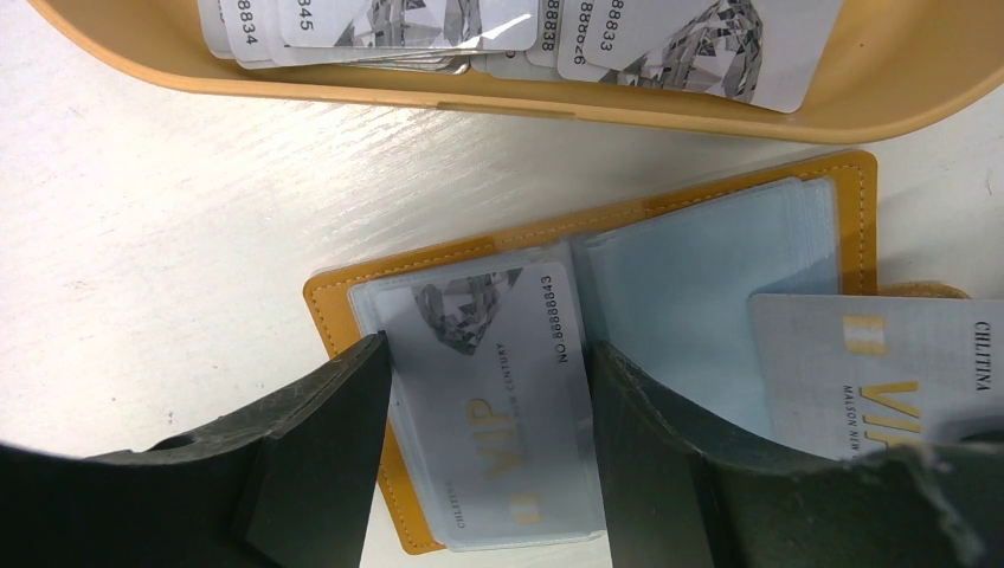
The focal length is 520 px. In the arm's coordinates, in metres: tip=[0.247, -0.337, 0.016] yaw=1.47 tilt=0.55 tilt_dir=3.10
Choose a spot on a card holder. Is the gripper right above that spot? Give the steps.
Card holder: pixel (848, 168)
Going straight down, the gripper lands at: (492, 346)
Error right in the picture ≈ 0.094 m
Error up in the picture ≈ 0.051 m
Picture right, in the arm's axes = (cos(yaw), sin(yaw)) = (cos(1.47), sin(1.47)) = (0.101, 0.995)
Picture up, in the arm's axes = (-sin(yaw), cos(yaw)) = (-0.995, 0.101)
Move = error right · picture right + error up · picture up = 0.094 · (0.101, 0.995) + 0.051 · (-0.995, 0.101) = (-0.041, 0.099) m
Goal = tip + move = (0.247, -0.337) + (-0.041, 0.099) = (0.206, -0.238) m
Length of the move = √((-0.041)² + 0.099²) = 0.107 m
Lined up (within 0.02 m)? 0.107 ≥ 0.02, so no
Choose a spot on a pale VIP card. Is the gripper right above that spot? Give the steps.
Pale VIP card: pixel (880, 372)
Going straight down, the gripper lands at: (492, 346)
Error right in the picture ≈ 0.101 m
Error up in the picture ≈ 0.001 m
Picture right, in the arm's axes = (cos(yaw), sin(yaw)) = (cos(1.47), sin(1.47)) = (0.101, 0.995)
Picture up, in the arm's axes = (-sin(yaw), cos(yaw)) = (-0.995, 0.101)
Move = error right · picture right + error up · picture up = 0.101 · (0.101, 0.995) + 0.001 · (-0.995, 0.101) = (0.009, 0.101) m
Goal = tip + move = (0.247, -0.337) + (0.009, 0.101) = (0.256, -0.236) m
Length of the move = √(0.009² + 0.101²) = 0.101 m
Lined up (within 0.02 m)? 0.101 ≥ 0.02, so no
